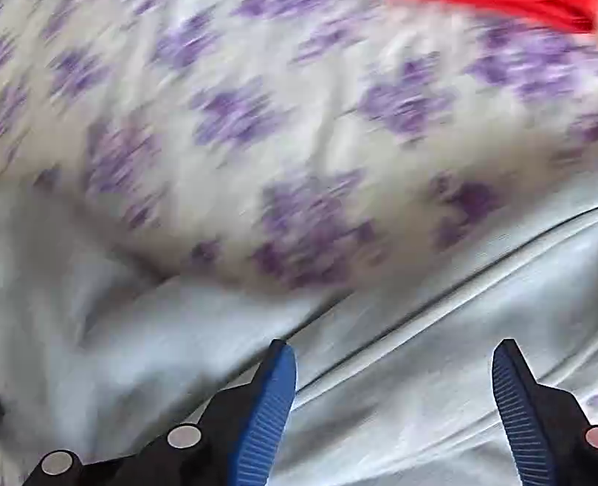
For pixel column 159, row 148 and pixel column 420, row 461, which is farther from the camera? pixel column 159, row 148
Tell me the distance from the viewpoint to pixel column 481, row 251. 198 mm
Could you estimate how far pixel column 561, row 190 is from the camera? 194 mm
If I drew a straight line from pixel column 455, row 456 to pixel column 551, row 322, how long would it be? 89 mm
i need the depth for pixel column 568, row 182 196 mm
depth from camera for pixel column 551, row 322 196 mm
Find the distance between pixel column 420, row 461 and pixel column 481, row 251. 114 mm
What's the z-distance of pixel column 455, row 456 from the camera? 215 mm
